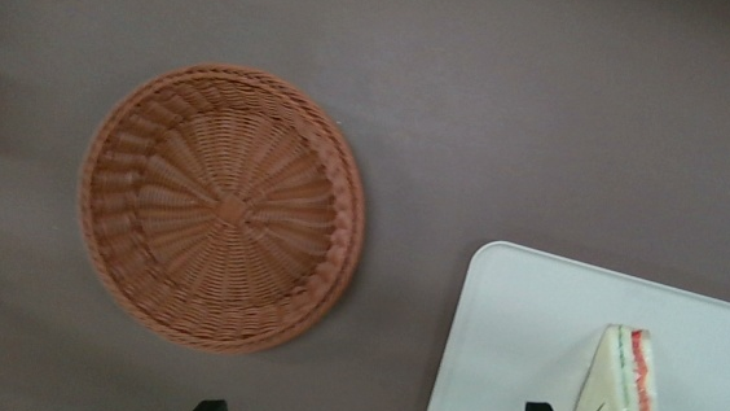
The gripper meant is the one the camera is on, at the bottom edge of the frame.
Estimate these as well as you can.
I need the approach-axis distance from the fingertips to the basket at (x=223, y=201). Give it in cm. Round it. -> 40 centimeters
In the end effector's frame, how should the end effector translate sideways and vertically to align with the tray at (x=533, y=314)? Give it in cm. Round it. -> right by 15 centimeters, then down by 9 centimeters
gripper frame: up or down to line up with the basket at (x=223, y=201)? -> up
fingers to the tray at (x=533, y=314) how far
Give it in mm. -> 438 millimeters
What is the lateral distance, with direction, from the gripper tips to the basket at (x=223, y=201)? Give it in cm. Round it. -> left by 20 centimeters
